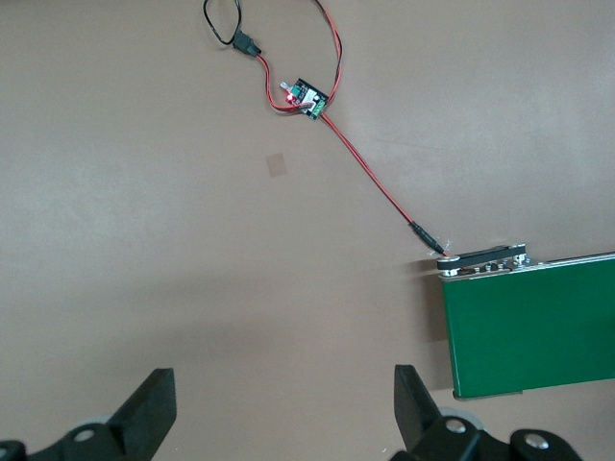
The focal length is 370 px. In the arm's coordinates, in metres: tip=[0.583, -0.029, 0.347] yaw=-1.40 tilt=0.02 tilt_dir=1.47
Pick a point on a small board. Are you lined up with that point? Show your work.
Small board: at (309, 96)
Spot straight below the gripper: (309, 258)
Gap right in the image ~ 0.004 m
Gap up in the image ~ 0.218 m
Image right, in the arm's axes = (cos(yaw), sin(yaw)) = (cos(-1.40), sin(-1.40)) = (0.170, -0.985)
Image up, in the arm's axes = (-sin(yaw), cos(yaw)) = (0.985, 0.170)
Move = gap right * image right + gap up * image up = 0.004 * (0.170, -0.985) + 0.218 * (0.985, 0.170) = (0.215, 0.033) m
Target = tip + move = (0.583, -0.029) + (0.215, 0.033) = (0.798, 0.004) m
Distance to move = sqrt(0.215**2 + 0.033**2) = 0.218 m
Lined up (within 0.02 m)? 0.218 >= 0.02, so no
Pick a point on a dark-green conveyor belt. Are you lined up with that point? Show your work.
Dark-green conveyor belt: at (528, 327)
Spot straight below the gripper: (309, 258)
Gap right in the image ~ 0.269 m
Gap up in the image ~ -0.078 m
Image right, in the arm's axes = (cos(yaw), sin(yaw)) = (cos(-1.40), sin(-1.40)) = (0.170, -0.985)
Image up, in the arm's axes = (-sin(yaw), cos(yaw)) = (0.985, 0.170)
Move = gap right * image right + gap up * image up = 0.269 * (0.170, -0.985) + (-0.078) * (0.985, 0.170) = (-0.031, -0.278) m
Target = tip + move = (0.583, -0.029) + (-0.031, -0.278) = (0.552, -0.307) m
Distance to move = sqrt((-0.031)**2 + (-0.278)**2) = 0.280 m
Lined up (within 0.02 m)? 0.280 >= 0.02, so no
